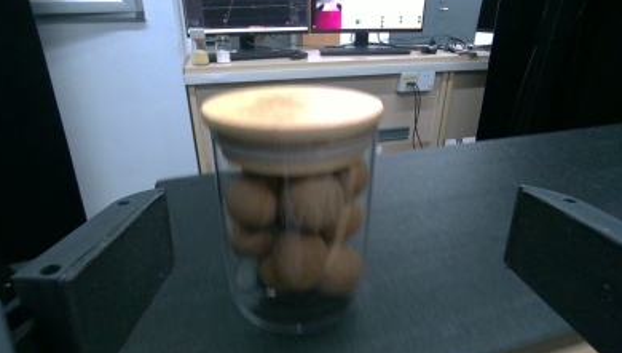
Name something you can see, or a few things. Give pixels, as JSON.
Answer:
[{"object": "flat lid", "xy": [294, 115]}, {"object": "jar", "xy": [294, 218]}]

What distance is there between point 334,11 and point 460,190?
1520mm

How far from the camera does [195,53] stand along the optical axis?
1406 mm

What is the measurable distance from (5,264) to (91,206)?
371 mm

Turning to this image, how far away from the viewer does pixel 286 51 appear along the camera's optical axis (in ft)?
5.432

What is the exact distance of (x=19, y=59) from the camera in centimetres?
102.6

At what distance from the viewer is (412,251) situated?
412 mm

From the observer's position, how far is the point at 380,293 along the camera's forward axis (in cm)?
35.0

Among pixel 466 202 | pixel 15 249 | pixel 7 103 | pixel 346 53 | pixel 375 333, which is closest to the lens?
pixel 375 333

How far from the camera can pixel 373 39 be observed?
77.43 inches

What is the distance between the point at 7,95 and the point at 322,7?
137.8cm

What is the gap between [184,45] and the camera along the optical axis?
1.418 m

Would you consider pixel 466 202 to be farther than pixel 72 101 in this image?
No

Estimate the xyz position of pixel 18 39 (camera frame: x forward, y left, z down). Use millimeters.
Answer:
(1007, 878, -411)

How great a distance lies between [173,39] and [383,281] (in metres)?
1.303

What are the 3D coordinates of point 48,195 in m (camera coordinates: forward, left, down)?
(1.201, 0.938, 0.068)

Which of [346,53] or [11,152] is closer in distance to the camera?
[11,152]

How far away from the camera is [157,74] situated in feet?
4.439
